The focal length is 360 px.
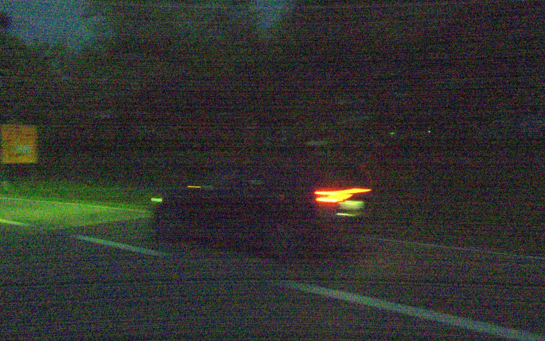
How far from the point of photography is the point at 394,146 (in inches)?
499

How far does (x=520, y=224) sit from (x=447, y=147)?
4766 millimetres

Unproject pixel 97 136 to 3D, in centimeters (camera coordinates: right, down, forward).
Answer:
(-1108, -207, 2244)

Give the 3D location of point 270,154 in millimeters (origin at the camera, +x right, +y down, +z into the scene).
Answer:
(-79, -676, 15380)

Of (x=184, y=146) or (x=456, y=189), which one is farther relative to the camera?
(x=184, y=146)

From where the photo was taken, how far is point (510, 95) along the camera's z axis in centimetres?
1288

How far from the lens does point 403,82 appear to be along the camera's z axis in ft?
44.6

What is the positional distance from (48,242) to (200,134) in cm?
1199

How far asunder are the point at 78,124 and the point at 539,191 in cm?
2633

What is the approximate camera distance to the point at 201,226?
6896 millimetres

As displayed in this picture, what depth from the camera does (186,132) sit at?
1835 centimetres

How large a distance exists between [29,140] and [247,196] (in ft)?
80.0

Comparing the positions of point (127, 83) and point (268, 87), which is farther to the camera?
point (127, 83)

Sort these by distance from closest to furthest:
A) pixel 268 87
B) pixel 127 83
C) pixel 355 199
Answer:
pixel 355 199 → pixel 268 87 → pixel 127 83

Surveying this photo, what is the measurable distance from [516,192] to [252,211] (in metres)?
8.25

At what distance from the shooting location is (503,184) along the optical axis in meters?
10.6

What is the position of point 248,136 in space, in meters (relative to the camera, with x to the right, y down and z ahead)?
(-1.08, -1.49, 15.91)

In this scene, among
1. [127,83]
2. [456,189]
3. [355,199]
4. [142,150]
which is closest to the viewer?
[355,199]

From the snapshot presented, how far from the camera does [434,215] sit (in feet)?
32.7

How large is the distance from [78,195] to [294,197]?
18506mm

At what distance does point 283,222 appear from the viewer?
19.2 ft

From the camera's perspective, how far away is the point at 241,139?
52.5ft

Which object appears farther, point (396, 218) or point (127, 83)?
point (127, 83)
